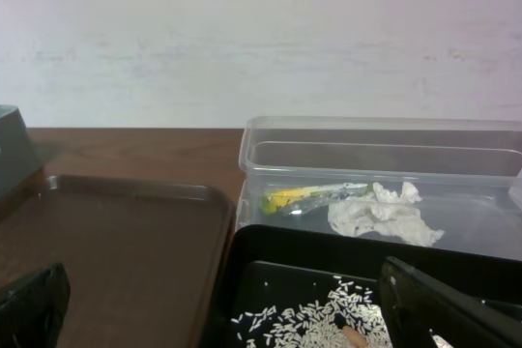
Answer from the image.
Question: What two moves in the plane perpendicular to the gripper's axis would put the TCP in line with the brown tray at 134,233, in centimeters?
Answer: 9.6 centimetres left and 14.4 centimetres down

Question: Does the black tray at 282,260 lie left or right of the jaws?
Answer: right

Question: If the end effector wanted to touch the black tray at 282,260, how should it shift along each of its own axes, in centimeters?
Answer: 6.5 centimetres right, 13.8 centimetres down and 17.6 centimetres forward

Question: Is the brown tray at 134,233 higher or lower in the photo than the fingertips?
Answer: higher

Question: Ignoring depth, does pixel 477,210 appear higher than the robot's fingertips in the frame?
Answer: yes

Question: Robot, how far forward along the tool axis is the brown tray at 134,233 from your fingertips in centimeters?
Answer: 22.9 centimetres

